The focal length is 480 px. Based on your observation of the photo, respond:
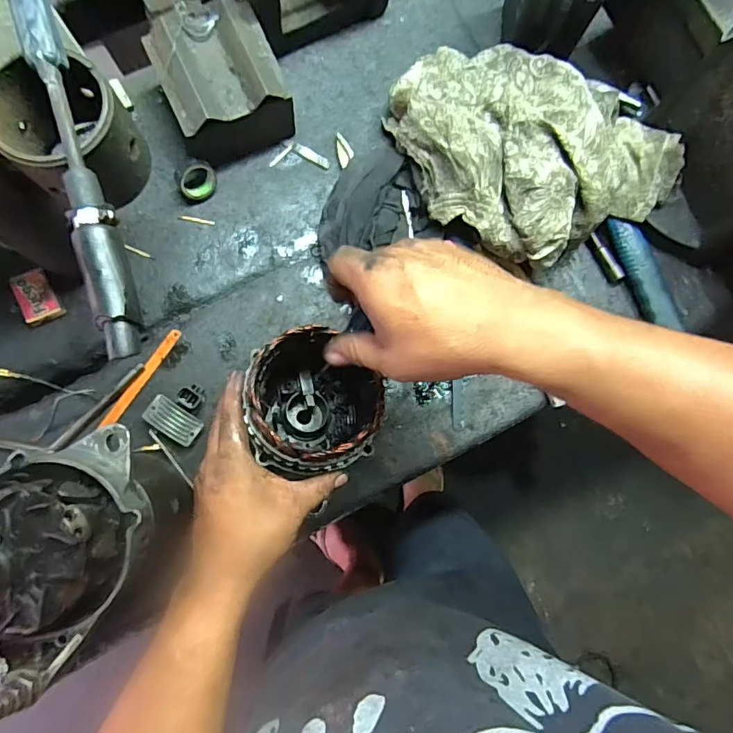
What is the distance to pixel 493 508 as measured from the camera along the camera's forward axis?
1.39 m

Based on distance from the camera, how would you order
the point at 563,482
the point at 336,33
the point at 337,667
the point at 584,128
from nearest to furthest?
the point at 337,667 → the point at 584,128 → the point at 336,33 → the point at 563,482

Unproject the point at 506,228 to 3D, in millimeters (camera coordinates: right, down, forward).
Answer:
(143, -141, 495)

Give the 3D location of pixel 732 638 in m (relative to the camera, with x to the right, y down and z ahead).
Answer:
(1.060, 0.789, 1.402)

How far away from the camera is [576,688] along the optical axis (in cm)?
27.6

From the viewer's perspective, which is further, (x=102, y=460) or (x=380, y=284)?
(x=102, y=460)

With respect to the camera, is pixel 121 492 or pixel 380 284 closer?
pixel 380 284

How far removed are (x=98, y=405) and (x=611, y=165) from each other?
597 mm

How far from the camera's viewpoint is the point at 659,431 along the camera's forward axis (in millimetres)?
256

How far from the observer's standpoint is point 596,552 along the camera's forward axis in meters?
1.45

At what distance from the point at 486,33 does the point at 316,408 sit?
0.53 metres

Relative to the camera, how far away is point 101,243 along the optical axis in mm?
317

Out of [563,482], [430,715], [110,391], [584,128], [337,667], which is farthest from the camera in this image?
[563,482]

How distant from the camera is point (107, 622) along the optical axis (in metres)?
0.53

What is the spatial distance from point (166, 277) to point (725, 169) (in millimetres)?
613

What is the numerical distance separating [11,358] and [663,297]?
75.1 centimetres

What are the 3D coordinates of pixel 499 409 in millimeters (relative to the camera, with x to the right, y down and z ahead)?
(157, 51, 572)

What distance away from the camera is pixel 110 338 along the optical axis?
31.8cm

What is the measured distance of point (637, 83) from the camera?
23.02 inches

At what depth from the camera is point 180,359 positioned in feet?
1.82

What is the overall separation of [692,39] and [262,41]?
43.5cm

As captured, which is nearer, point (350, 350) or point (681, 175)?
point (350, 350)

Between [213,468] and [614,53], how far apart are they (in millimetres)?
653
